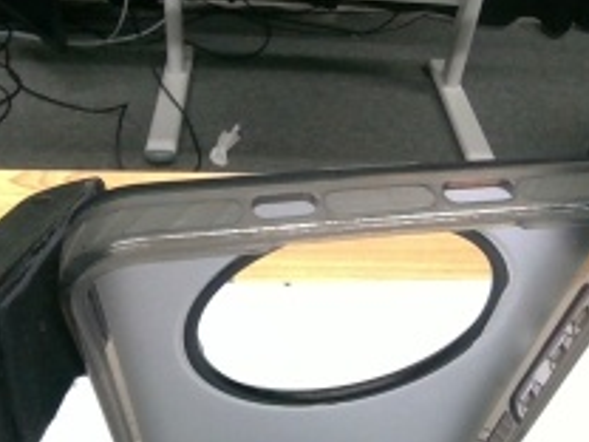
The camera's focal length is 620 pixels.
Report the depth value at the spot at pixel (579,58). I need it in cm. roughly 196.9 cm
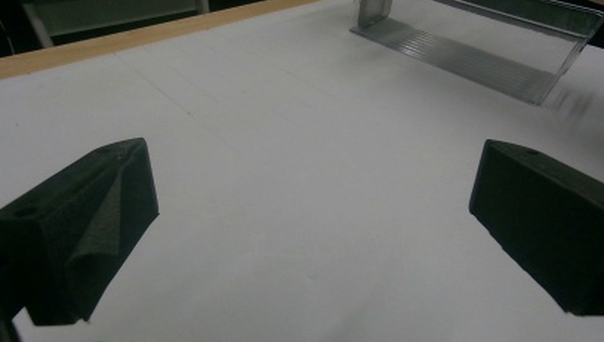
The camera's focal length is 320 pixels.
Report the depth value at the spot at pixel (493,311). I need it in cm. roughly 17.2 cm
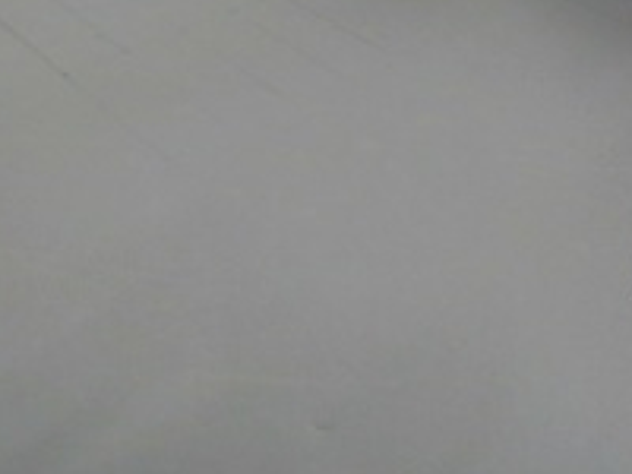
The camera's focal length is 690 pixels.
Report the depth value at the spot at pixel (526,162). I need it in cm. roughly 26.7 cm
